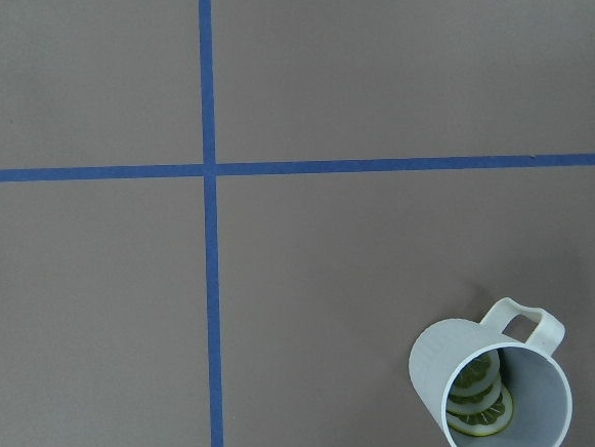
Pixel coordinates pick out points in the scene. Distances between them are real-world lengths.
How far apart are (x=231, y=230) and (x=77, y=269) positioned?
127 mm

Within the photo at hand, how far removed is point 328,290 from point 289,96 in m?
0.161

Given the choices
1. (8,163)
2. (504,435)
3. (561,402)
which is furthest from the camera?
(8,163)

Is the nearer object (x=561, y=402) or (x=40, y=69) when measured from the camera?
(x=561, y=402)

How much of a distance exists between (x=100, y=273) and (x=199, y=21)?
219mm

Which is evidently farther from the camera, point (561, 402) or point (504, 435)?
point (504, 435)

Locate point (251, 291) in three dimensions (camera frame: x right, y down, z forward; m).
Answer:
(-0.037, 0.055, 0.385)

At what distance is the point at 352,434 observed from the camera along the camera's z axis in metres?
0.385

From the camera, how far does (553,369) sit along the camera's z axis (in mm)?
301

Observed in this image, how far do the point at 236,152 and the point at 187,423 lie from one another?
222 mm

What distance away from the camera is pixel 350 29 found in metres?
0.391

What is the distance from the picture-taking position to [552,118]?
1.289ft

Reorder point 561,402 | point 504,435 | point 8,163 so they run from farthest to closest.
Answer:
1. point 8,163
2. point 504,435
3. point 561,402

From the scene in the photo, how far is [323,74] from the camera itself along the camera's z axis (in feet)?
1.279

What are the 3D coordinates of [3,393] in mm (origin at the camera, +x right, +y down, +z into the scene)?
(-235, 136, 380)

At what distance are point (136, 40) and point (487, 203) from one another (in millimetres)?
315

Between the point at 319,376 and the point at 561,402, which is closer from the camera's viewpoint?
the point at 561,402

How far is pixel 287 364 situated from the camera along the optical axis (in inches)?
15.15

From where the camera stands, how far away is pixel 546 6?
39.4 centimetres

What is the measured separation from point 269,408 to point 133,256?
0.538ft

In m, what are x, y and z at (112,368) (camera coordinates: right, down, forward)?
(-0.148, 0.116, 0.382)

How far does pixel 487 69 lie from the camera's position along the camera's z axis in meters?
0.392

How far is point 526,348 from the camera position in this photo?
0.301 meters
